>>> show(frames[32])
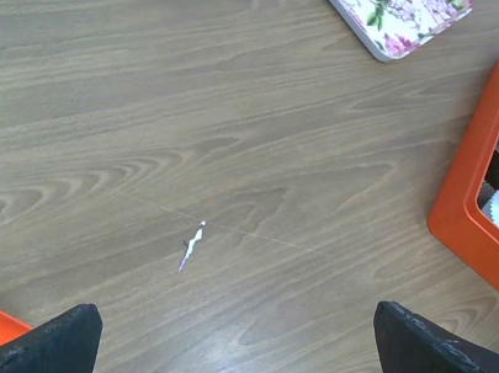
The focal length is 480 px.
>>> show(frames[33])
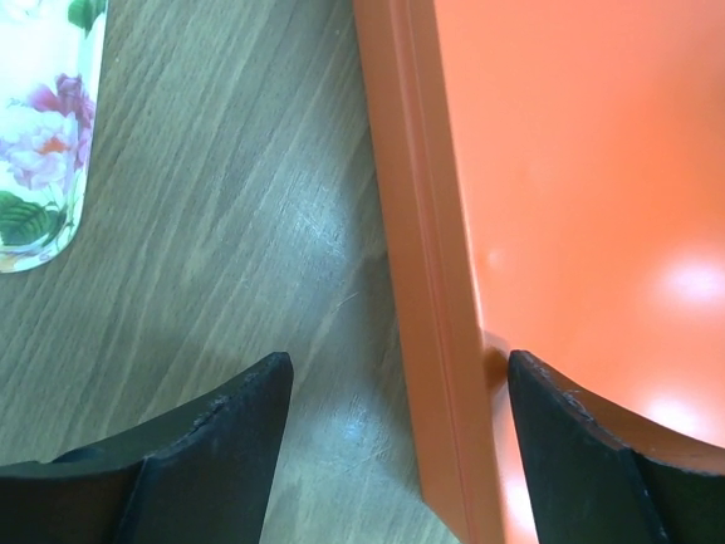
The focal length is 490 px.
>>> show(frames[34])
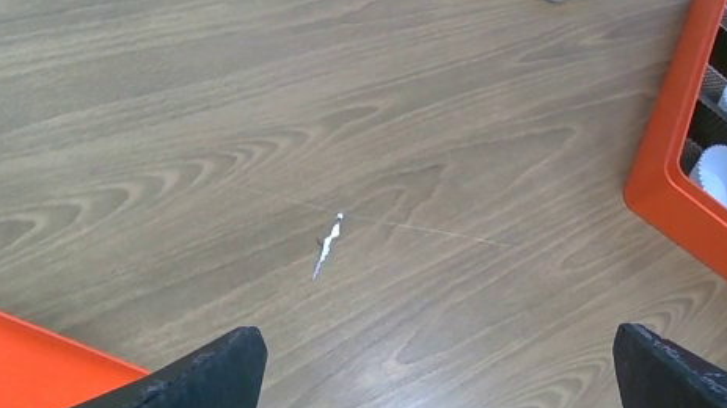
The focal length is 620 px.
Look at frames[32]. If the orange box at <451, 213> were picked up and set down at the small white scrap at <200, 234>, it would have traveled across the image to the left.
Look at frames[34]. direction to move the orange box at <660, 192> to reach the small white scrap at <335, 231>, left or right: left
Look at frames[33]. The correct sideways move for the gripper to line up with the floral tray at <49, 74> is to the left.
